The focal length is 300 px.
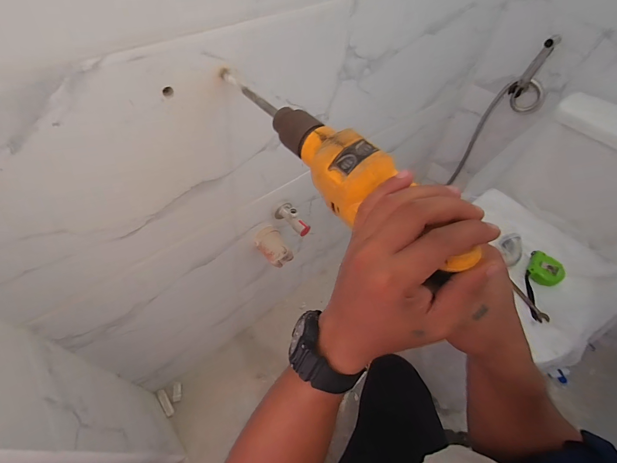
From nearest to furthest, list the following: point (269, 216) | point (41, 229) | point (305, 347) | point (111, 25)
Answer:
point (305, 347)
point (111, 25)
point (41, 229)
point (269, 216)

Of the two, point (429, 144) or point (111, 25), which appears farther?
point (429, 144)

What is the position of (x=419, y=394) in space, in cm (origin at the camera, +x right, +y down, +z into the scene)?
(26.0, 38.1, 71.0)

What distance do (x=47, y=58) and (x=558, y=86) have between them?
105.9 cm

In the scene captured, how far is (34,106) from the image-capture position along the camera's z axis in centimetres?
28.0

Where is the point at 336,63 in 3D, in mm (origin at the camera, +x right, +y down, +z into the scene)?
(46, -276, 498)

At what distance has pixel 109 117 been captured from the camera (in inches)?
12.78

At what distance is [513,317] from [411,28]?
558 millimetres

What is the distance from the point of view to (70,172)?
1.102 feet

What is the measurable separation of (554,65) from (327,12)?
2.170 ft

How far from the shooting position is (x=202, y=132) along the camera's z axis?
0.414 m

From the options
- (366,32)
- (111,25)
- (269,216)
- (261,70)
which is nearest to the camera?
(111,25)

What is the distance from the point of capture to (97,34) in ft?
0.900

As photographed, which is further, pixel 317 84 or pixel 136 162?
pixel 317 84

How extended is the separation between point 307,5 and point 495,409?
524 mm

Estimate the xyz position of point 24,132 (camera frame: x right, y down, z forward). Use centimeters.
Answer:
(-26.9, -9.4, 28.7)

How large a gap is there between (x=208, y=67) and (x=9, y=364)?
1.373 feet

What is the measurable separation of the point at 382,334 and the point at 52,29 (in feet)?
1.191

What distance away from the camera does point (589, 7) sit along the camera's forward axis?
2.188 feet

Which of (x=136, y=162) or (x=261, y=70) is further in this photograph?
(x=261, y=70)

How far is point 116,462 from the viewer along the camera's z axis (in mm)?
450

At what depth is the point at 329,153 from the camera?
0.833ft

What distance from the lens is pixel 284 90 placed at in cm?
46.3
